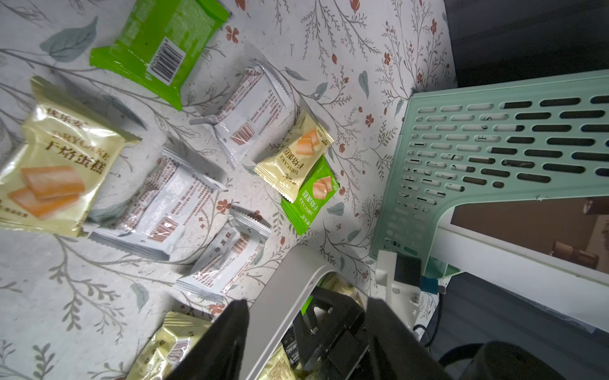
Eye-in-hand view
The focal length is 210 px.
With +z pointing forward from the camera, does the small green packet at x=313, y=197 have the greater z coordinate compared with the pale yellow packet at x=55, y=157?
Answer: yes
For a vector drawn from the small yellow packet at x=293, y=154 to the big green packet at x=158, y=49 in image coordinates, does its horizontal component point right or left?
Answer: left
Suppose the big green packet at x=158, y=49 got nudged directly toward the small yellow packet at x=293, y=154. Would it move to the right or left in the image?
Answer: right
Which direction, right or left in the image, do you nudge the small green packet at x=313, y=197 to move it nearer the pale yellow packet at x=55, y=157?
Answer: left
If the pale yellow packet at x=55, y=157 and the small yellow packet at x=293, y=154 swapped places, would the pale yellow packet at x=55, y=157 end up farther from the camera than it is now?
Answer: yes
Someone behind the camera has a finger on the small green packet at x=313, y=197. Should I tell them to slide it left or right to reach the pale yellow packet at x=55, y=157?
Answer: left
